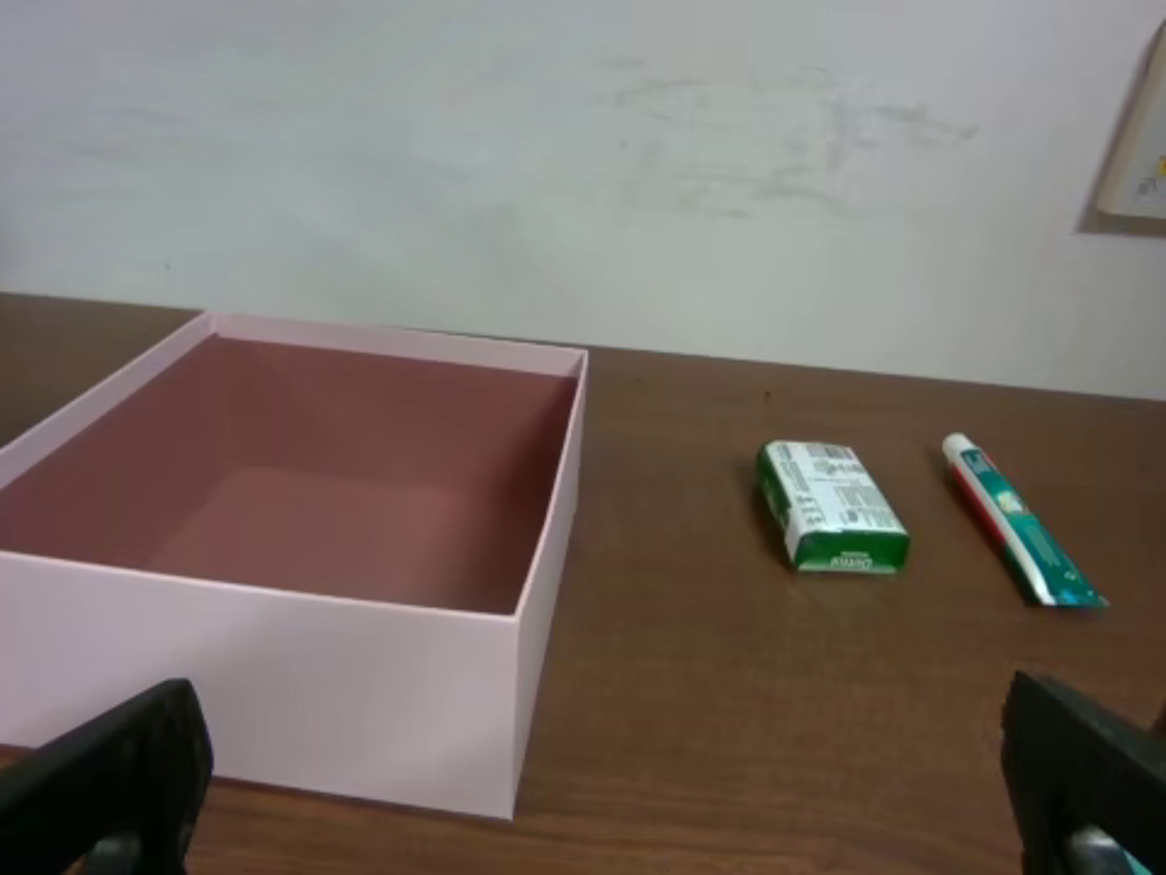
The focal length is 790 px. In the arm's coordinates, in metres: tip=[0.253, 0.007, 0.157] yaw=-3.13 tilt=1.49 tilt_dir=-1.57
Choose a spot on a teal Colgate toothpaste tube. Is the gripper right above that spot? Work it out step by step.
Teal Colgate toothpaste tube: at (1055, 582)
Spot straight below the gripper: below the image
Gap right in the image: about 0.246 m
Gap up in the image: about 0.239 m
Image right, in the arm's axes = (cos(yaw), sin(yaw)) = (cos(-3.13), sin(-3.13)) = (-1.000, -0.012)
Image up, in the arm's axes = (-sin(yaw), cos(yaw)) = (0.012, -1.000)
Move = gap right * image right + gap up * image up = 0.246 * (-1.000, -0.012) + 0.239 * (0.012, -1.000) = (-0.243, -0.242) m
Goal = tip + move = (0.253, 0.007) + (-0.243, -0.242) = (0.010, -0.235) m
Distance to move = sqrt((-0.243)^2 + (-0.242)^2) = 0.343 m
Lined up (within 0.02 m)? 0.343 >= 0.02, so no
